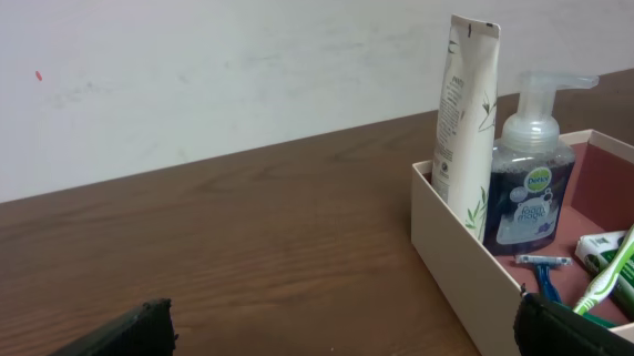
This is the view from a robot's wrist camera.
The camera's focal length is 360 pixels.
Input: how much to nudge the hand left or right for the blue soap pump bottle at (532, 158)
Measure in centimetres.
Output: From here, 16 centimetres right.
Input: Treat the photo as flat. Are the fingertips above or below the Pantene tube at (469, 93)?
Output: The fingertips appear below the Pantene tube at (469, 93) in the photo.
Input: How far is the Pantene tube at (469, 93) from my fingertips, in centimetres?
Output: Distance is 20 centimetres.
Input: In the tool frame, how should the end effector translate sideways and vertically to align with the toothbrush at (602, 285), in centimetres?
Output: To line the gripper up with the toothbrush at (602, 285) in its own frame, it should move 20 centimetres right and 11 centimetres down.
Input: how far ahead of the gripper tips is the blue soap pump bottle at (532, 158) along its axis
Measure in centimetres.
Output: Approximately 20 centimetres.
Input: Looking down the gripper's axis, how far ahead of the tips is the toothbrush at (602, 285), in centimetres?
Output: Still 14 centimetres.
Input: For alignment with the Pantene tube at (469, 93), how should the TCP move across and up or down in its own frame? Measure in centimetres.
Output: It's 9 centimetres right and 2 centimetres up in the gripper's frame.
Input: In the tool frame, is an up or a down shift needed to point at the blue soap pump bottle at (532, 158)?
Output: Move down.
